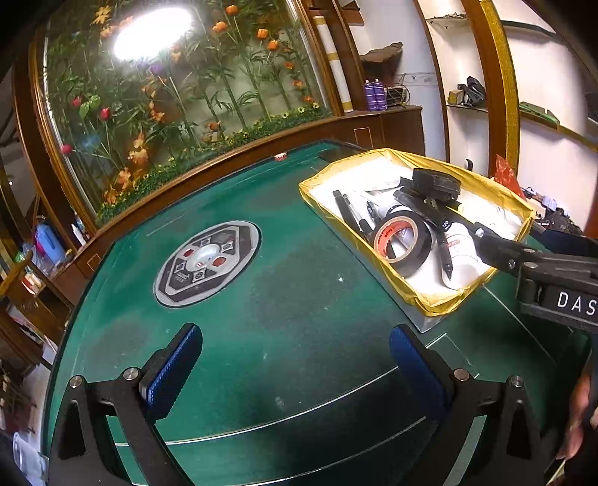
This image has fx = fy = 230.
1. Range to the spot at (252, 201)? Answer in mm.
450 mm
2. Range to the spot at (279, 143)? Answer in mm.
1233 mm
3. Range to the spot at (320, 102)? Answer in mm.
1226 mm
4. Range to the spot at (339, 85)? Answer in mm.
1238 mm
5. Range to the spot at (468, 168)? Answer in mm.
1017 mm
6. Range to the spot at (257, 370)? Answer in mm.
173 mm
7. Give me the depth of the spot at (237, 383). Answer in mm.
167 mm
8. how far away is the spot at (257, 370) from the spot at (237, 383)
Answer in mm.
21 mm
